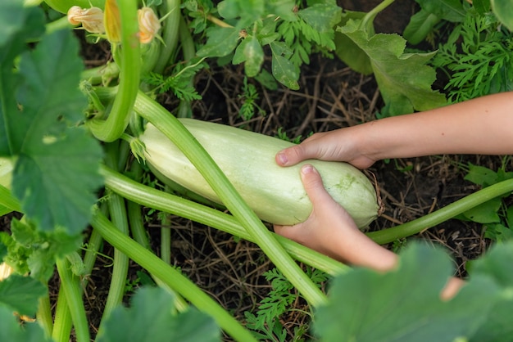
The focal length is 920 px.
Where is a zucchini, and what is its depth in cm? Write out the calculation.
Pixel: (260, 173)
Opposite edges: (140, 138), (378, 205)
Size in pixels = √((378 - 140)² + (205 - 138)²) = 247 px
True size ≈ 27.4 cm
Distance = focal length · true size / size in pixels = 920 · 27.4 / 247 = 102.1 cm
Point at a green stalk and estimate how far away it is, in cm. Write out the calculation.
Pixel: (209, 218)
Opposite edges: (101, 172), (344, 270)
Size in pixels = √((344 - 101)² + (270 - 172)²) = 262 px
True size ≈ 28.0 cm
Distance = focal length · true size / size in pixels = 920 · 28.0 / 262 = 98.3 cm
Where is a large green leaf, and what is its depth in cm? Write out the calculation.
Pixel: (397, 70)
Opposite edges: (350, 20), (431, 108)
Size in pixels = √((431 - 350)² + (108 - 20)²) = 120 px
True size ≈ 13.6 cm
Distance = focal length · true size / size in pixels = 920 · 13.6 / 120 = 104.3 cm
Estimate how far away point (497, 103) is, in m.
0.978
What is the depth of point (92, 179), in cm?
75.8
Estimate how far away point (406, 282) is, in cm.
69.5
